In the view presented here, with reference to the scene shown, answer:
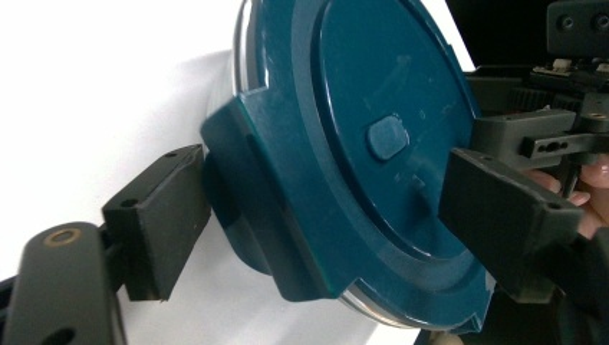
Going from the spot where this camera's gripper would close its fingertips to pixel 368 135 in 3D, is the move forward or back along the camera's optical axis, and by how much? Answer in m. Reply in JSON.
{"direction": "back", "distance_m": 0.020}

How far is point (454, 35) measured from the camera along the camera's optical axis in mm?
410

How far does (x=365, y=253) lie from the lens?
7.7cm

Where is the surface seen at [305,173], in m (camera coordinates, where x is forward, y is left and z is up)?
(0.070, 0.000, 0.000)

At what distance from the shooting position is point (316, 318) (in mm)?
149

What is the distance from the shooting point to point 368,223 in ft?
0.274

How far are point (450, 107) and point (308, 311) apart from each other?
11.5 centimetres

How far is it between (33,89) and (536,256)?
0.473ft

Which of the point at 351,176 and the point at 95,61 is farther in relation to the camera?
the point at 95,61

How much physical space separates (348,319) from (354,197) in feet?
0.349

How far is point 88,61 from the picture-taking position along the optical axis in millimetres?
111

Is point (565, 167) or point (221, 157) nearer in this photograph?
point (221, 157)

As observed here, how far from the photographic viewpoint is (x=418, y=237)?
0.298 ft

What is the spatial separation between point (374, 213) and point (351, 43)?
0.052 m

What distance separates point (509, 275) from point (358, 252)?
0.108 ft

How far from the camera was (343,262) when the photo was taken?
7.1 cm

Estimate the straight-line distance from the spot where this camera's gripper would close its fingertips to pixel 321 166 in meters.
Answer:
0.034

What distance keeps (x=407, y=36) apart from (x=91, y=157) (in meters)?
0.125

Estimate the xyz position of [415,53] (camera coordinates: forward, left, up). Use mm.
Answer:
(130, -46, 50)

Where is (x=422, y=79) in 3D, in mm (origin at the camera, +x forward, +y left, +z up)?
(128, -49, 38)

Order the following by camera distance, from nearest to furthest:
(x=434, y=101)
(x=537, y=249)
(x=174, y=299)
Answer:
(x=537, y=249), (x=174, y=299), (x=434, y=101)

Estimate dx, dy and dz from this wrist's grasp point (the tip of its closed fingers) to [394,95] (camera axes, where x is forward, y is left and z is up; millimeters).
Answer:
(-1, -26, 22)

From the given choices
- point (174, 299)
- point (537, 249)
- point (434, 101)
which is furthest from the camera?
point (434, 101)

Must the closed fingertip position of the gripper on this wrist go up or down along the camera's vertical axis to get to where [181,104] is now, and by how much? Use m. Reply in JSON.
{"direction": "up", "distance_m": 0.024}

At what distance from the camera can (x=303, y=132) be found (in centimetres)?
7.3

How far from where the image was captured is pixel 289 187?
2.61 inches
